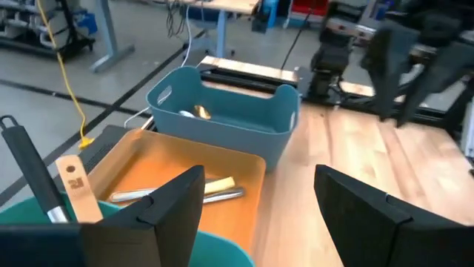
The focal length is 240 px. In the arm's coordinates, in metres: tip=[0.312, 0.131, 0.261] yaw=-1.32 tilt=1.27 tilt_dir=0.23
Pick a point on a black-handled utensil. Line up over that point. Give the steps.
Black-handled utensil: pixel (30, 174)
Where the gripper would land: below the image
Offset right in the image ≈ -0.225 m
Offset up in the image ≈ 0.099 m
Image right, in the arm's axes = (cos(yaw), sin(yaw)) = (cos(-1.32), sin(-1.32)) = (0.248, -0.969)
Image up, in the arm's axes = (-sin(yaw), cos(yaw)) = (0.969, 0.248)
Move = offset right × image right + offset up × image up = -0.225 × (0.248, -0.969) + 0.099 × (0.969, 0.248) = (0.040, 0.243) m
Target = tip + move = (0.312, 0.131) + (0.040, 0.243) = (0.352, 0.374) m
Distance to move = √(0.040² + 0.243²) = 0.246 m
Already lined up (within 0.02 m)? 0.246 ≥ 0.02, so no
